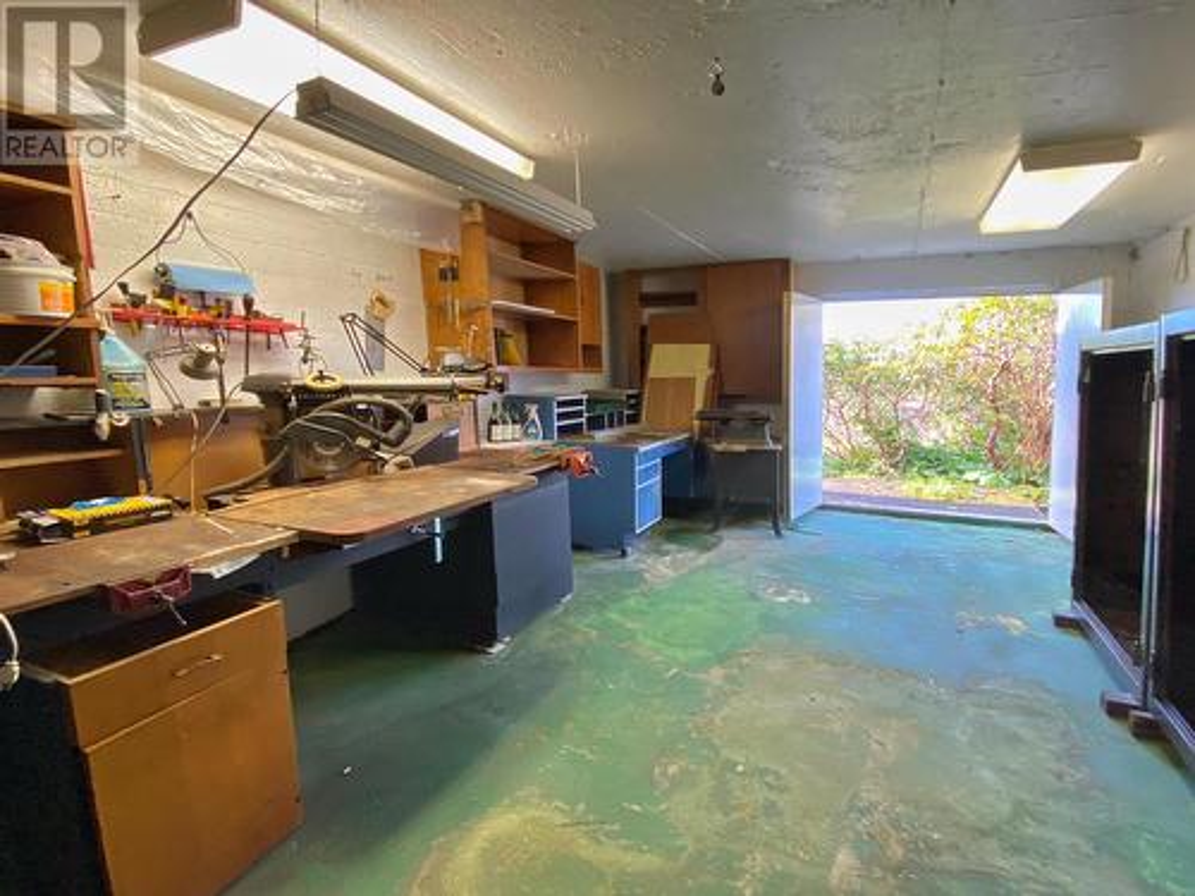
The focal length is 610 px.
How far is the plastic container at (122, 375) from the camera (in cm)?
195.1
